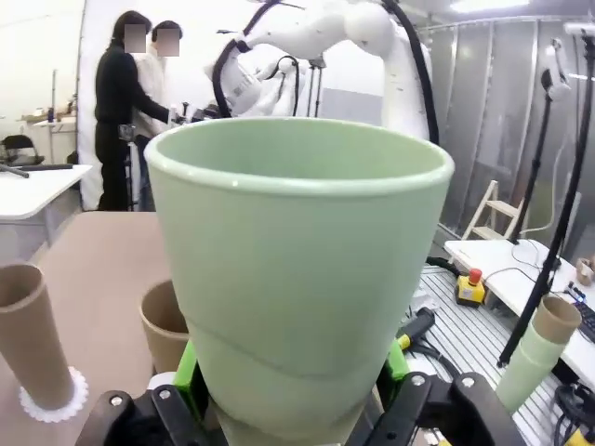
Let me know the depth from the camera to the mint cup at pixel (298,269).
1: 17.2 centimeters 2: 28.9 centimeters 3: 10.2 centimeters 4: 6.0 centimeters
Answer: 4
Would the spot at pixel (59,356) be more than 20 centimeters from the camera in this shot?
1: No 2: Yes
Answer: 2
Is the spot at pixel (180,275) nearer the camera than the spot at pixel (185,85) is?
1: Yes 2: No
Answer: 1
